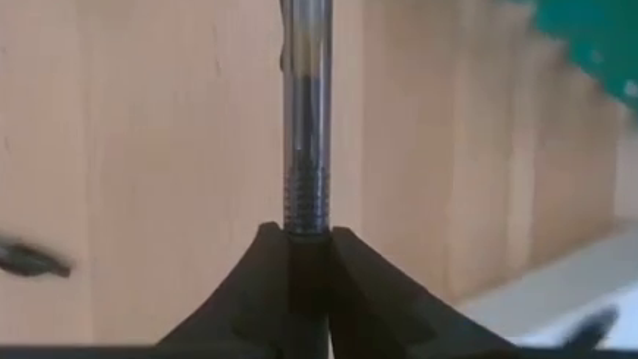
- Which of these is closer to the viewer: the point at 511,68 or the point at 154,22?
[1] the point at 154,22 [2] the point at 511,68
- 1
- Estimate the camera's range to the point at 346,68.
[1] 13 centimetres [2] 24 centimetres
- 2
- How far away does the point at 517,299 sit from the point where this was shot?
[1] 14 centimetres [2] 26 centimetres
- 2
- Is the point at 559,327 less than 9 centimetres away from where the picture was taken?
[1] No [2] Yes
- 1
